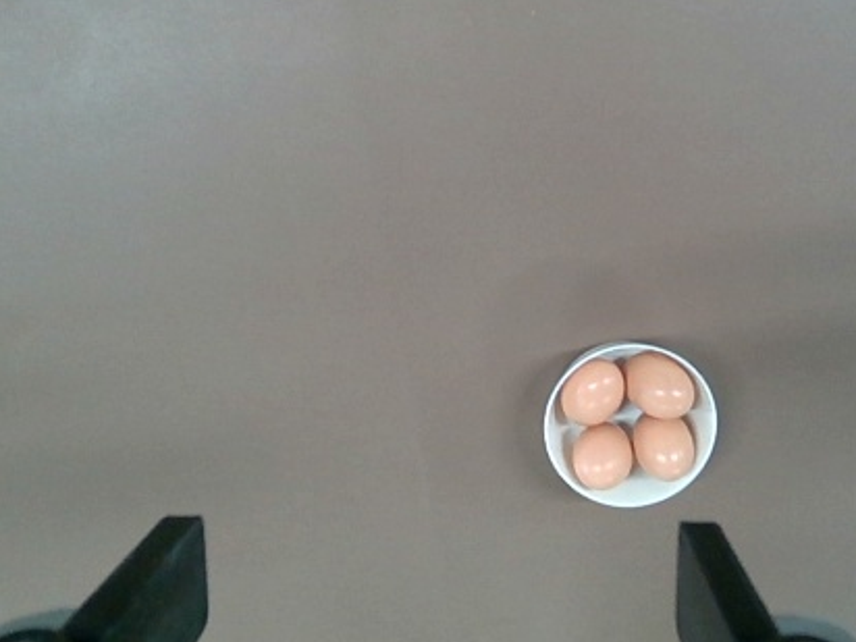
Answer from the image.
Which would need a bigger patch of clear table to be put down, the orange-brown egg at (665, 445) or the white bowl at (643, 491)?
the white bowl

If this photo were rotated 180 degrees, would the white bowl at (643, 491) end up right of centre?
no

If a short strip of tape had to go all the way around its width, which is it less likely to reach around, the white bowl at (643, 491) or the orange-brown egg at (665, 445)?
the white bowl

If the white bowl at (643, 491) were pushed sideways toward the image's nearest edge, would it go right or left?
right

